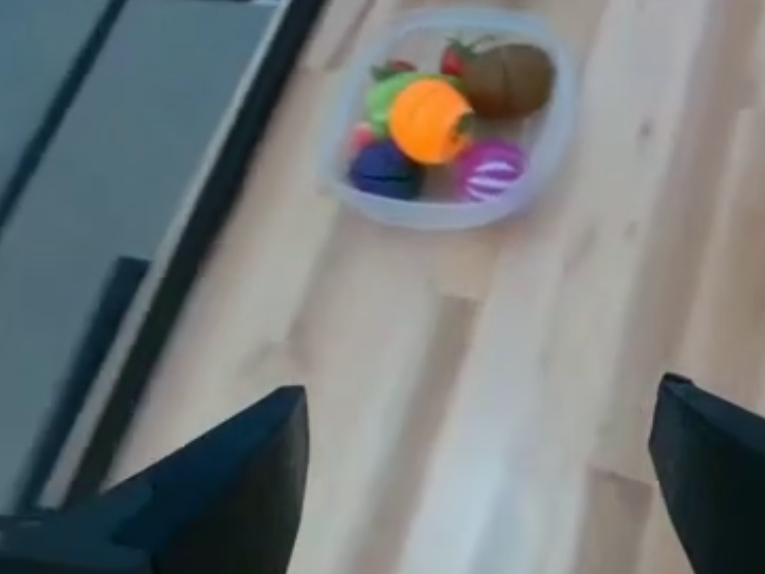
the orange toy fruit seen at 431,117 physical width:
55 millimeters
